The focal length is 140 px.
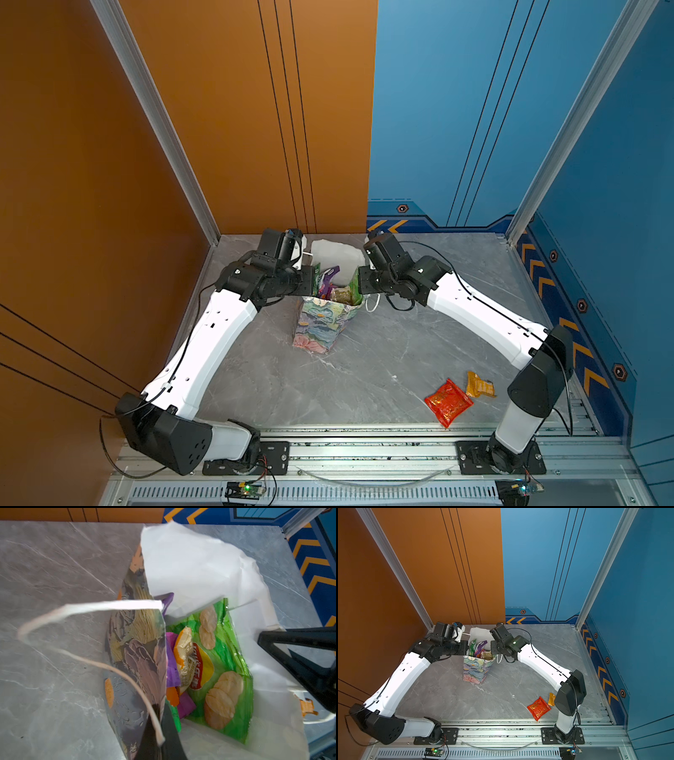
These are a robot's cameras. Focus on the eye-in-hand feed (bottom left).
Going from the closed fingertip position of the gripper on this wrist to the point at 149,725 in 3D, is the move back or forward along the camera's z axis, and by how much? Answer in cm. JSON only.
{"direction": "back", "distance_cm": 2.0}

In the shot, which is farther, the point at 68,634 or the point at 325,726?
the point at 325,726

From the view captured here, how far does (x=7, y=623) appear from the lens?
0.959ft

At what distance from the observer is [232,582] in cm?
17.5

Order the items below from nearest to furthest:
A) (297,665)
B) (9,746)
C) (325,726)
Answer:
(297,665) < (9,746) < (325,726)

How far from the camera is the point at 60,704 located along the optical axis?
0.29 meters

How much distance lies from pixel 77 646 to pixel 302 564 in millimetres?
920

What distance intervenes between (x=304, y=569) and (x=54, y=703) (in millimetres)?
992

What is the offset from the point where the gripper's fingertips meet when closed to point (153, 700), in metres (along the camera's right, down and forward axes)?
(-0.004, -0.010, -0.004)

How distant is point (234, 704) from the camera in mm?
200

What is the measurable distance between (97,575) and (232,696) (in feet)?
1.30

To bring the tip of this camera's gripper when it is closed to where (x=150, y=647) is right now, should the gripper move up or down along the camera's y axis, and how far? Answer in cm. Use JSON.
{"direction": "up", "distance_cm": 4.1}

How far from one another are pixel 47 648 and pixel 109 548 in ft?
0.96

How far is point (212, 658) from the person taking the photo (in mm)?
226

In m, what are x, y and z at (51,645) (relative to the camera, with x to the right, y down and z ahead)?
(-0.265, 0.023, 0.308)

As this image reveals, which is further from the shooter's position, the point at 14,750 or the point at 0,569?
the point at 0,569

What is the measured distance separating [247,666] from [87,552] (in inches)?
17.64

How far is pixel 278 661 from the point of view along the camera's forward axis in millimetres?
159

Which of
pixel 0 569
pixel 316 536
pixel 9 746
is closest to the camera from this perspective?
pixel 9 746

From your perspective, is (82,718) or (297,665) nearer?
(297,665)

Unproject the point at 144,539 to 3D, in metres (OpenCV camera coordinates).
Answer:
(-0.020, -0.073, 0.116)

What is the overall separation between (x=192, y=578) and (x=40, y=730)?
0.39m

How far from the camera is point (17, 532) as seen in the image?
334mm

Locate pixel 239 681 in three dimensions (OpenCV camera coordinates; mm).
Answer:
(98, 61, 201)

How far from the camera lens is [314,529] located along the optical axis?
1.951ft

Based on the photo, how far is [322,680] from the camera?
139 millimetres

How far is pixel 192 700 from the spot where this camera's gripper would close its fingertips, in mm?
165
